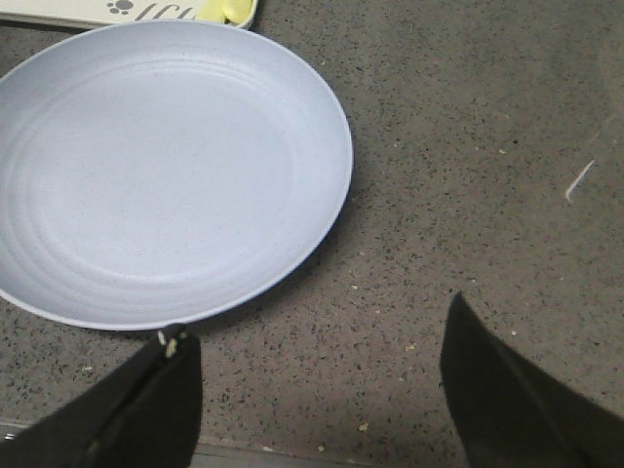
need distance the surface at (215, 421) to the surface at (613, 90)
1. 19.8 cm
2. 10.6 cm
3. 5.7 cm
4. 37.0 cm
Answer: 4. 37.0 cm
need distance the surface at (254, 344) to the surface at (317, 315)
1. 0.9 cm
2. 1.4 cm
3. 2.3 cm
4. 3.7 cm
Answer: 4. 3.7 cm
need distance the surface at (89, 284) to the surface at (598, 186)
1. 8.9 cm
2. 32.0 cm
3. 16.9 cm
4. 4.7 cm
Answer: 2. 32.0 cm
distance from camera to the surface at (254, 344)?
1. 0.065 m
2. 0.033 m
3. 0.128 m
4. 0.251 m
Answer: 4. 0.251 m
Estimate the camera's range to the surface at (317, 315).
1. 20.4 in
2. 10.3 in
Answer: 2. 10.3 in
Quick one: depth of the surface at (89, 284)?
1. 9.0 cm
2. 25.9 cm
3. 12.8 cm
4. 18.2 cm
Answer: 2. 25.9 cm
